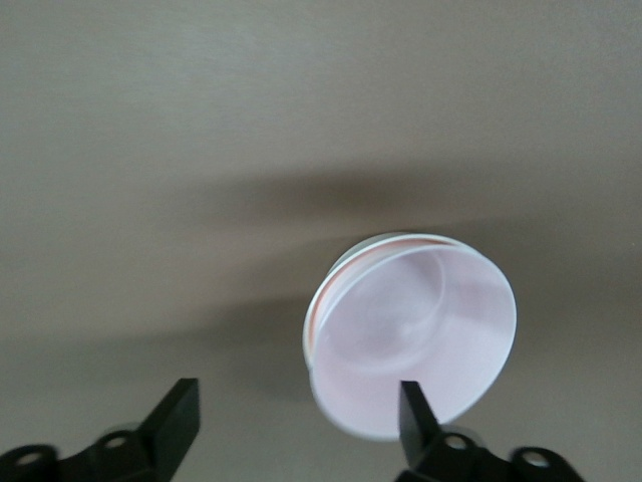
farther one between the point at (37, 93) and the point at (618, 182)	The point at (618, 182)
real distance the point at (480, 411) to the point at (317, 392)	15.7 cm
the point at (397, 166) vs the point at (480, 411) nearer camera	The point at (397, 166)
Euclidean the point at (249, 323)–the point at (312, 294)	4.8 cm
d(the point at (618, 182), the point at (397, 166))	14.9 cm
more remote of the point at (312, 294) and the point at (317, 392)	The point at (312, 294)
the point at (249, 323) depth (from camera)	26.7 cm
